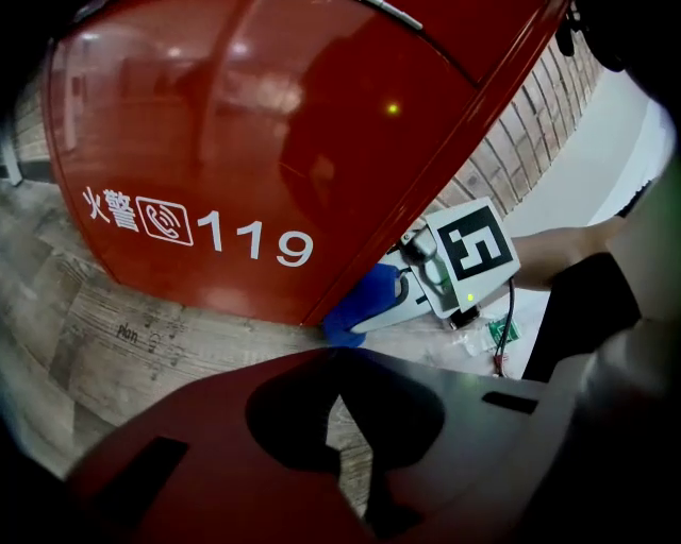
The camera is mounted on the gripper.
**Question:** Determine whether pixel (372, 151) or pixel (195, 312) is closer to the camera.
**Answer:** Pixel (372, 151) is closer to the camera.

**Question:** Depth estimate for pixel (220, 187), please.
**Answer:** It's about 7.0 cm away.

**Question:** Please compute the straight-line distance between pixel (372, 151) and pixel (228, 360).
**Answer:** That's roughly 26.9 cm.

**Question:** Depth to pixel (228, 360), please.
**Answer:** 17.5 cm.

